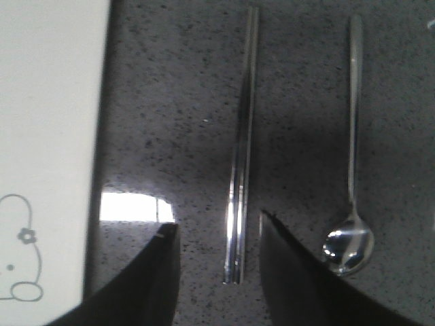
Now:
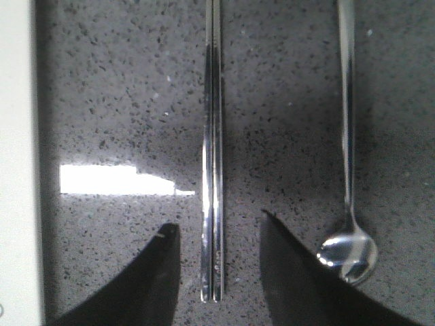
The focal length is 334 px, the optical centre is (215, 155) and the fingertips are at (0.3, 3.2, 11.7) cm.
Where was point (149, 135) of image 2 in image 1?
[188, 137]
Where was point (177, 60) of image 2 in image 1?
[218, 77]
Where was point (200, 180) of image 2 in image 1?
[228, 177]
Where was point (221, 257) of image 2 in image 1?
[243, 245]
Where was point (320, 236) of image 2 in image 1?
[326, 227]
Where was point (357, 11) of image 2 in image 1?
[364, 46]
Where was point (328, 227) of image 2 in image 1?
[333, 220]
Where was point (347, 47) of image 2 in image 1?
[355, 73]
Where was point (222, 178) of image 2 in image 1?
[247, 176]
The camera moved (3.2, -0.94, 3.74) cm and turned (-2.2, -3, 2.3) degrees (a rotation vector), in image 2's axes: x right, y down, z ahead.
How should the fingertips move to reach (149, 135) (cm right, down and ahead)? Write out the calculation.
Match in image 1: (188, 137)
Lens distortion: small
Corrected for the turn = (188, 137) rotated by (2.2, 3, -2.3) degrees = (205, 125)
Disparity in x = 205 − 149 = 56 px
Pixels from centre = 205 − 215 = -10 px
Depth = (focal length × move right − pixels from centre × move ahead) / disparity = (334 × 3.2 − (-10) × 3.74) / 56 = (1068.8 − (-37.4)) / 56 = 1106.2 / 56 = 19.8 cm
Right of the camera = (x − centre x) × depth / focal length = (149 − 215) × 19.8 / 334 = -3.9 cm
Down from the camera = (y − centre y) × depth / focal length = (135 − 155) × 19.8 / 334 = -1.2 cm
Offset = (right, down, depth) − fingertips = (-3.9, -1.2, 19.8) − (0.3, 3.2, 11.7) = (-4.2, -4.4, 8.1) cm
If I closed now, would that point be between the fingertips? no
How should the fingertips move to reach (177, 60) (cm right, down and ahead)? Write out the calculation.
Match in image 1: (218, 77)
Lens distortion: small
Corrected for the turn = (218, 77) rotated by (2.2, 3, -2.3) degrees = (232, 63)
Disparity in x = 232 − 177 = 55 px
Pixels from centre = 232 − 215 = 17 px
Depth = (focal length × move right − pixels from centre × move ahead) / disparity = (334 × 3.2 − 17 × 3.74) / 55 = (1068.8 − 63.58) / 55 = 1005.22 / 55 = 18.3 cm
Right of the camera = (x − centre x) × depth / focal length = (177 − 215) × 18.3 / 334 = -2.1 cm
Down from the camera = (y − centre y) × depth / focal length = (60 − 155) × 18.3 / 334 = -5.2 cm
Offset = (right, down, depth) − fingertips = (-2.1, -5.2, 18.3) − (0.3, 3.2, 11.7) = (-2.4, -8.4, 6.6) cm
If I closed now, would that point be between the fingertips? no
